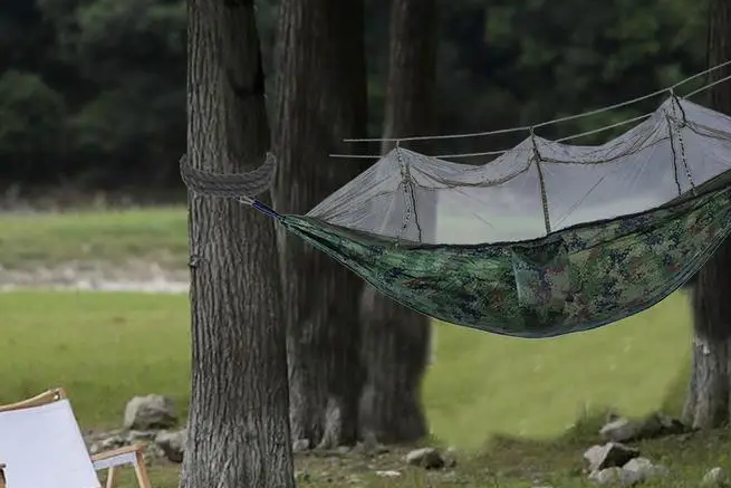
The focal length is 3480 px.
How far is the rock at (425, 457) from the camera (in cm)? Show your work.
Opposite edges: (405, 458), (445, 458)
Real size ≈ 19.6 cm
Size in the image = 445 - 405 = 40 px
Depth = focal length × real size / size in the image = 3480 × 19.6 / 40 = 1705.2 cm
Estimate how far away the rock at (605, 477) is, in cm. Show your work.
Opposite edges: (589, 478), (621, 475)
Real size ≈ 13.9 cm
Size in the image = √((621 - 589)² + (478 - 475)²) = 32 px
Depth = focal length × real size / size in the image = 3480 × 13.9 / 32 = 1511.6 cm
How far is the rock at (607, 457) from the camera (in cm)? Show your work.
Opposite edges: (583, 461), (637, 450)
Real size ≈ 25.5 cm
Size in the image = √((637 - 583)² + (461 - 450)²) = 55 px
Depth = focal length × real size / size in the image = 3480 × 25.5 / 55 = 1613.5 cm
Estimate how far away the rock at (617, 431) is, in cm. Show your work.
Opposite edges: (600, 429), (640, 431)
Real size ≈ 20.5 cm
Size in the image = √((640 - 600)² + (431 - 429)²) = 40 px
Depth = focal length × real size / size in the image = 3480 × 20.5 / 40 = 1783.5 cm
